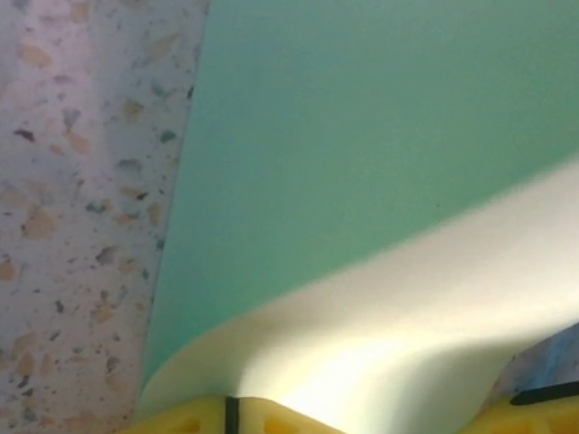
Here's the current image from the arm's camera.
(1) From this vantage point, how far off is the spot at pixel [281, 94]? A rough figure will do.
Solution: 8 cm
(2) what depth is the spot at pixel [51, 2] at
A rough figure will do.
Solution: 6 cm
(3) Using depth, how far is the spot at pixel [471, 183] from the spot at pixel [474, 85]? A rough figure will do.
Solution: 2 cm
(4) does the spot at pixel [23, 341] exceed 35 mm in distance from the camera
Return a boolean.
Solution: True
